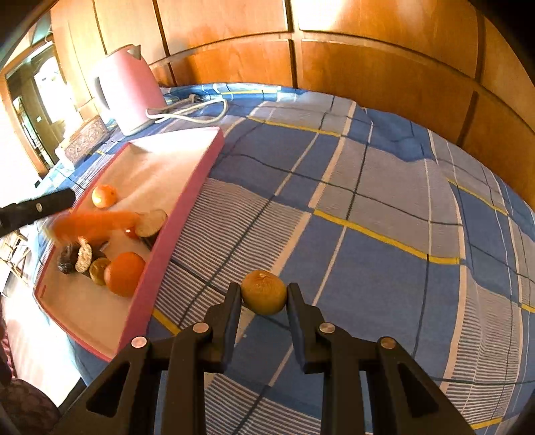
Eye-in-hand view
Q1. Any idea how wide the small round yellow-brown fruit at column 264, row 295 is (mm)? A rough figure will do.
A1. About 25 mm

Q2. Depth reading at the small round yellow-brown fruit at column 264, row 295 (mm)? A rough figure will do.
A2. About 108 mm

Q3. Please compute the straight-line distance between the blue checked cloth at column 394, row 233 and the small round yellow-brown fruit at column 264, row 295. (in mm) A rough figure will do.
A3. About 144 mm

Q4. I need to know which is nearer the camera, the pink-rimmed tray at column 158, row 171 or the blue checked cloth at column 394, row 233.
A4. The blue checked cloth

